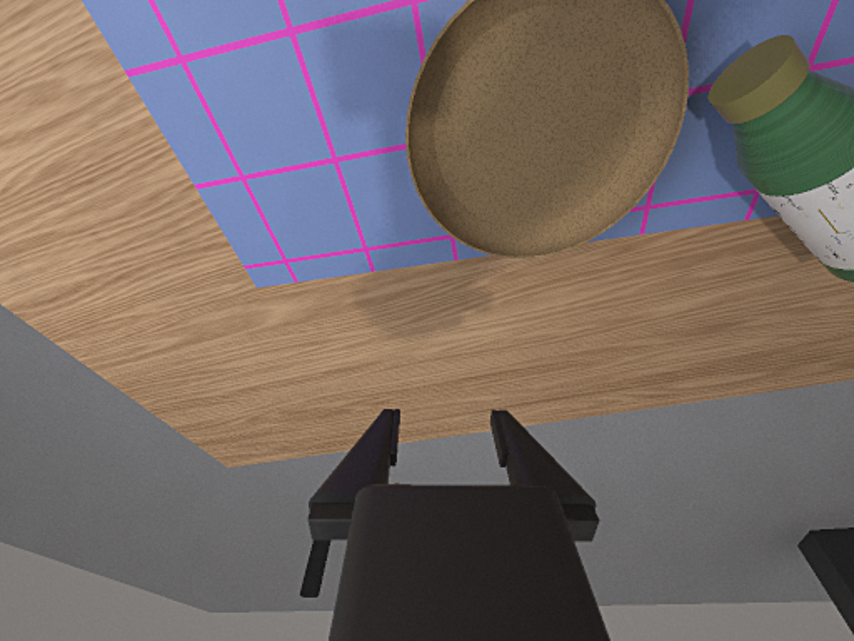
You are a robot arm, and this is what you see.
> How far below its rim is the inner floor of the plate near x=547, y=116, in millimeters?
15 millimeters
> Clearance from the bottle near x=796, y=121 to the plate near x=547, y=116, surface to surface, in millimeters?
9 millimeters
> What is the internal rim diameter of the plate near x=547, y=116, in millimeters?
131 millimeters
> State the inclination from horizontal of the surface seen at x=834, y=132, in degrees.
22°
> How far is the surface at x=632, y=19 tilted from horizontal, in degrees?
33°
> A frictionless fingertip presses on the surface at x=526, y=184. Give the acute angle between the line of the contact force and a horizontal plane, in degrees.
90°
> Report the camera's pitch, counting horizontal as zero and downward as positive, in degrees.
49°
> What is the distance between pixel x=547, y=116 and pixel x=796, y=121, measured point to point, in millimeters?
102 millimeters
